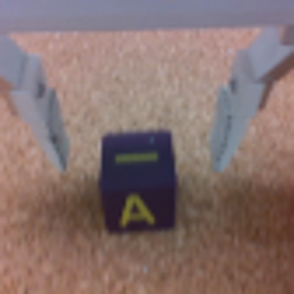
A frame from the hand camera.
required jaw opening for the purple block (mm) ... 30
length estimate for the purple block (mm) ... 45
